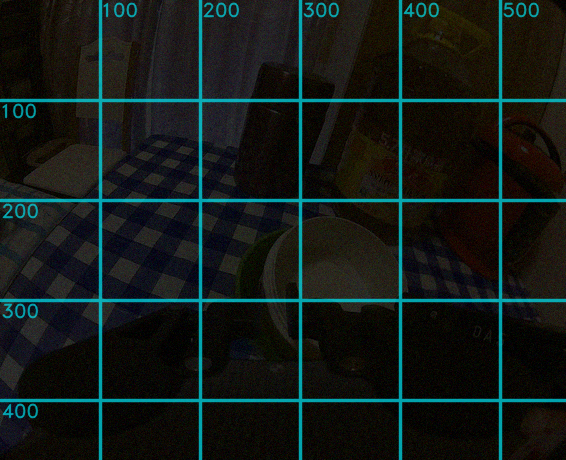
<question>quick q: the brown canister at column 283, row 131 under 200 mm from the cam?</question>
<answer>nope</answer>
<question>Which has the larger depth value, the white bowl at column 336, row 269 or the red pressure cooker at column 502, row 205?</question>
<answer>red pressure cooker</answer>
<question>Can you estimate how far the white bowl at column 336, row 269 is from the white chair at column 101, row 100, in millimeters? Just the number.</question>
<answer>1265</answer>
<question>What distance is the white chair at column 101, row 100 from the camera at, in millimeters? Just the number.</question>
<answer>922</answer>
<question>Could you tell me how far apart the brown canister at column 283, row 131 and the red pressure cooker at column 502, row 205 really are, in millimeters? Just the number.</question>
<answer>370</answer>
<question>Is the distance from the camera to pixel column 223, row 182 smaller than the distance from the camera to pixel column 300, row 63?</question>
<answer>yep</answer>
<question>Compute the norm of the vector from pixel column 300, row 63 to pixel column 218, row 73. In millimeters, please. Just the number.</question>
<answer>403</answer>
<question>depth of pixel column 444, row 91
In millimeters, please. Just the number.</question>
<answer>234</answer>
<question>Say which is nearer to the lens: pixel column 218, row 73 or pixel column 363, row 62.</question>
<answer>pixel column 363, row 62</answer>
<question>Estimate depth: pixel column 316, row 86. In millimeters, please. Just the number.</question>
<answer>311</answer>
